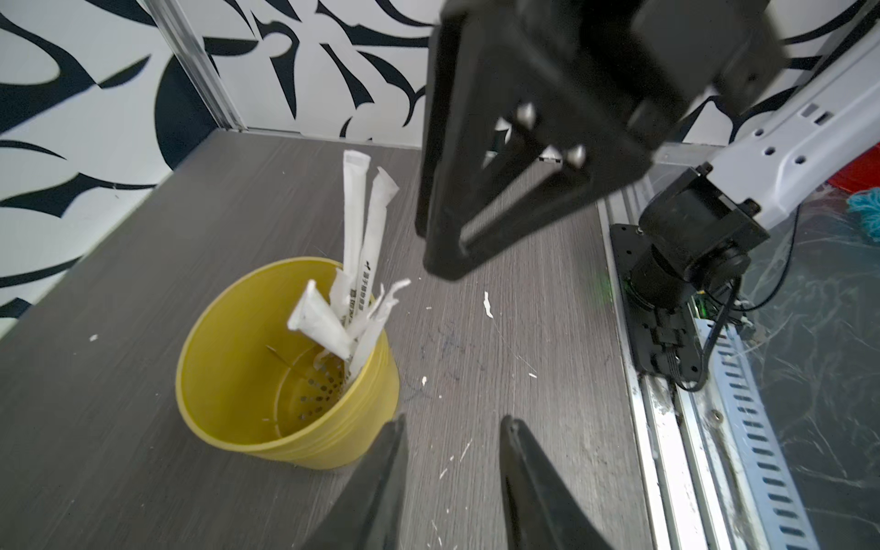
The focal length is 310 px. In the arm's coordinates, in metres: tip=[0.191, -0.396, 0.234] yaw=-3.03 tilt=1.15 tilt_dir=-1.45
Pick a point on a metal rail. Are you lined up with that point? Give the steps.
Metal rail: at (677, 428)
Where the gripper would land if lowered vertically: (455, 497)
Offset right in the picture: about 0.217 m
Offset up in the picture: about 0.050 m
Picture right, in the arm's axes = (cos(yaw), sin(yaw)) = (cos(-3.03), sin(-3.03)) = (-0.994, -0.111)
Picture up, in the arm's axes = (-sin(yaw), cos(yaw)) = (0.111, -0.994)
Move = offset right * picture right + offset up * picture up = 0.217 * (-0.994, -0.111) + 0.050 * (0.111, -0.994) = (-0.210, -0.074) m
Target = tip + move = (0.191, -0.396) + (-0.210, -0.074) = (-0.019, -0.470) m
Length of the move = sqrt((-0.210)^2 + (-0.074)^2) = 0.223 m
Lined up (within 0.02 m)? 0.223 >= 0.02, so no
